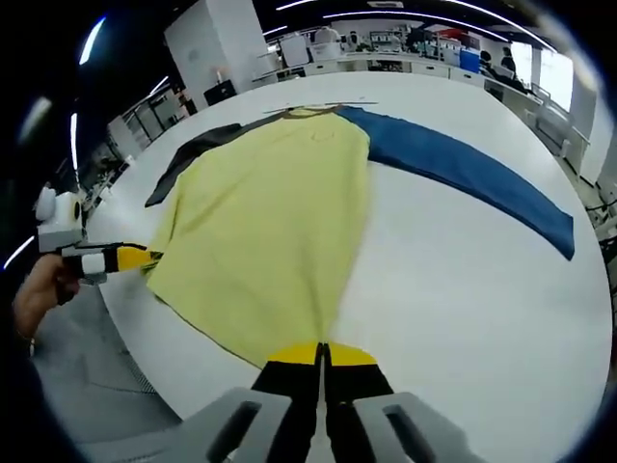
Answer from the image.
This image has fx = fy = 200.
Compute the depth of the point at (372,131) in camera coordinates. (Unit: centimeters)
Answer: approximately 25.2 cm
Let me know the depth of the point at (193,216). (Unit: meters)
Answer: approximately 0.229 m
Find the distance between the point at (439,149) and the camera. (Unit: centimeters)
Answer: approximately 21.0 cm
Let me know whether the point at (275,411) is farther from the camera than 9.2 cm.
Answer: no
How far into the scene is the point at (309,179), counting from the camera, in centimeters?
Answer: approximately 21.6 cm
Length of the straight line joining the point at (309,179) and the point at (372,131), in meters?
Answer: approximately 0.133 m
